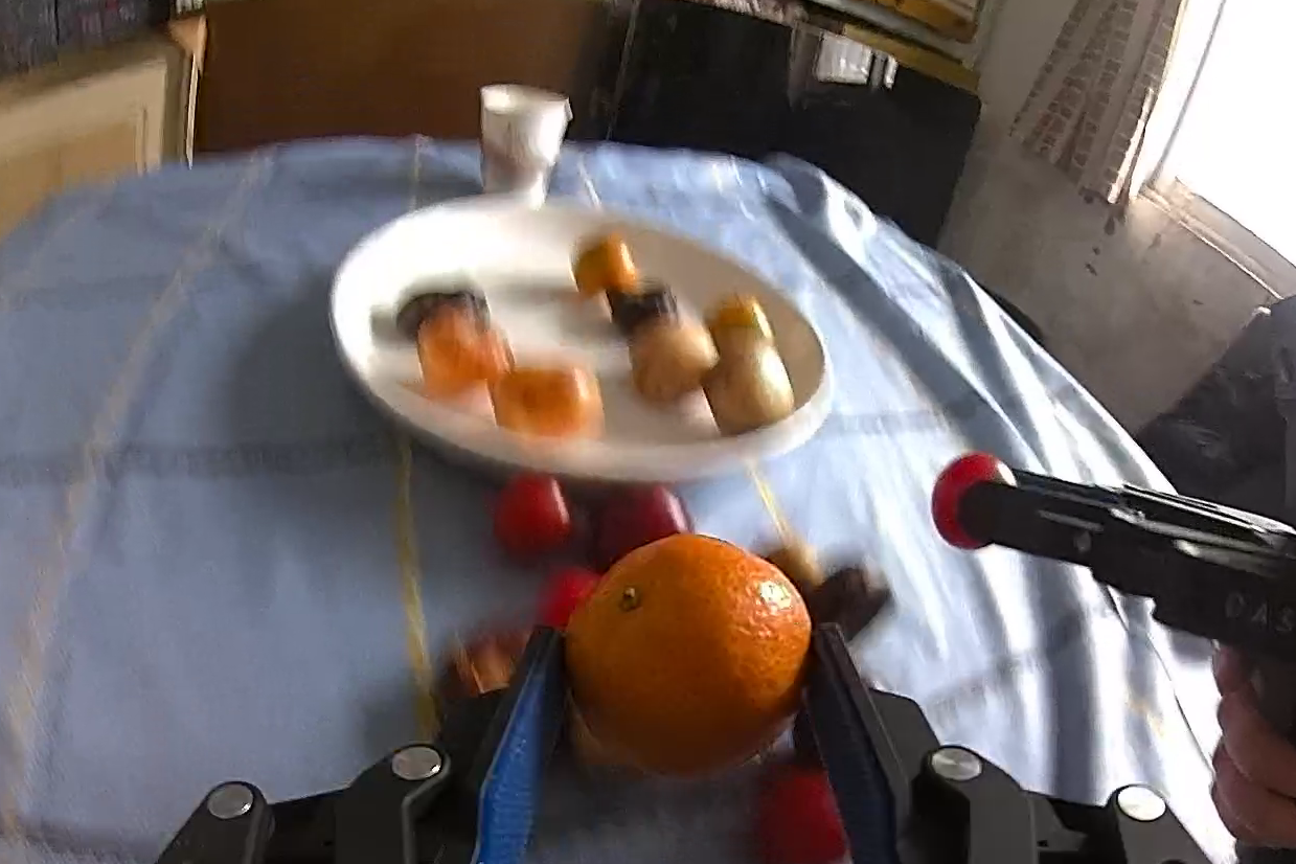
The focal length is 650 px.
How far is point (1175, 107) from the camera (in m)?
0.980
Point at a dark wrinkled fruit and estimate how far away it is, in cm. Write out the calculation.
Position in the image: (632, 305)
Endpoints: (611, 315), (675, 300)
Size in the image = √((675 − 611)² + (315 − 300)²) = 66 px
Actual size ≈ 3.6 cm
Depth = focal length × actual size ÷ size in the image = 650 × 3.6 ÷ 66 = 35.5 cm
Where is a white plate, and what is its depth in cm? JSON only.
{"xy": [510, 249], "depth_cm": 37.7}
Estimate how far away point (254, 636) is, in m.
0.179
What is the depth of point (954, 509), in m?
0.180
